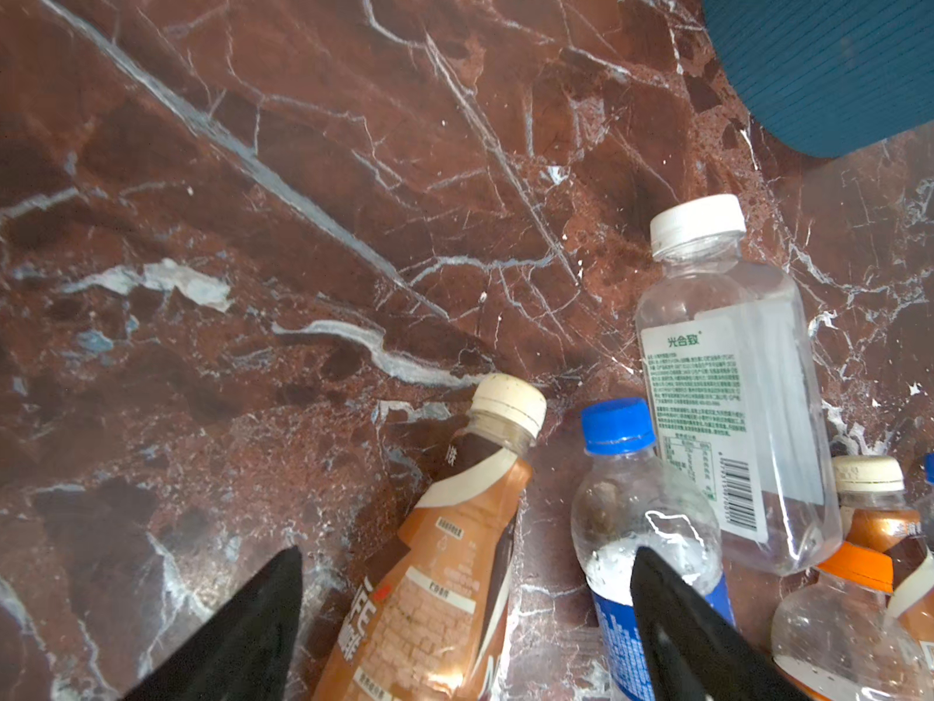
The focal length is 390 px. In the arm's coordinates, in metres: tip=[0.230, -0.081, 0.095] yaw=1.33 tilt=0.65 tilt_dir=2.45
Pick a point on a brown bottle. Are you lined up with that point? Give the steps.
Brown bottle: pixel (881, 521)
Where the gripper would land, going straight down: (411, 508)
Error right in the picture ~ 0.283 m
Error up in the picture ~ -0.031 m
Picture right, in the arm's axes = (cos(yaw), sin(yaw)) = (cos(1.33), sin(1.33)) = (0.238, 0.971)
Picture up, in the arm's axes = (-sin(yaw), cos(yaw)) = (-0.971, 0.238)
Move = error right * picture right + error up * picture up = 0.283 * (0.238, 0.971) + (-0.031) * (-0.971, 0.238) = (0.097, 0.267) m
New position = tip + move = (0.230, -0.081) + (0.097, 0.267) = (0.327, 0.186) m
Length of the move = sqrt(0.097**2 + 0.267**2) = 0.284 m
Lined up (within 0.02 m)? 0.284 >= 0.02, so no
